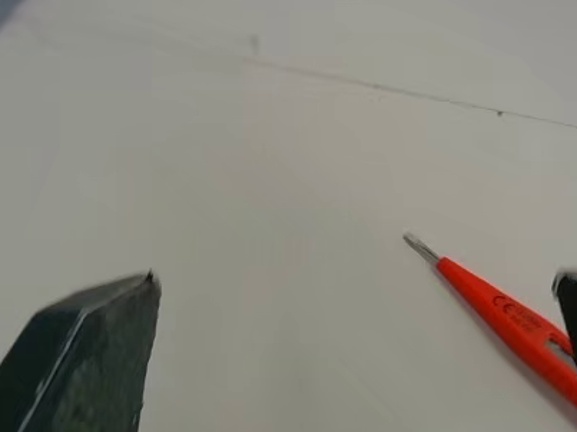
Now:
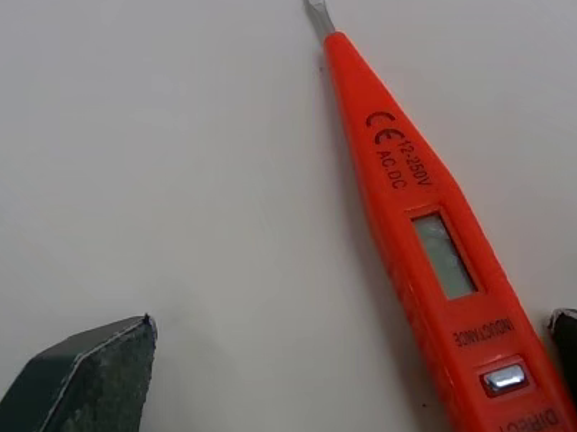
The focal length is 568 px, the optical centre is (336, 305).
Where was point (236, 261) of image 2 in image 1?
[441, 412]
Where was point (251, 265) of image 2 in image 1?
[450, 414]
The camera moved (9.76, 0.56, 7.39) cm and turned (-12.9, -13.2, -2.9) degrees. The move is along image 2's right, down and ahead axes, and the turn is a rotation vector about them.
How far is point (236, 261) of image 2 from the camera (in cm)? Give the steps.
Match in image 1: (441, 412)
Lens distortion: small
Corrected for the turn = (441, 412) rotated by (12.9, 13.2, 2.9) degrees = (579, 294)
Parallax in x = 579 - 236 = 343 px
Pixels from centre = 579 - 336 = 243 px
Depth = (focal length * move right - pixels from centre * move ahead) / parallax = (568 * 9.76 - 243 * 7.39) / 343 = (5543.68 - 1795.77) / 343 = 3747.91 / 343 = 10.9 cm
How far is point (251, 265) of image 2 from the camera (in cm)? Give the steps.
Match in image 1: (450, 414)
Lens distortion: small
Corrected for the turn = (450, 414) rotated by (12.9, 13.2, 2.9) degrees = (589, 297)
Parallax in x = 589 - 251 = 338 px
Pixels from centre = 589 - 336 = 253 px
Depth = (focal length * move right - pixels from centre * move ahead) / parallax = (568 * 9.76 - 253 * 7.39) / 338 = (5543.68 - 1869.67) / 338 = 3674.01 / 338 = 10.9 cm
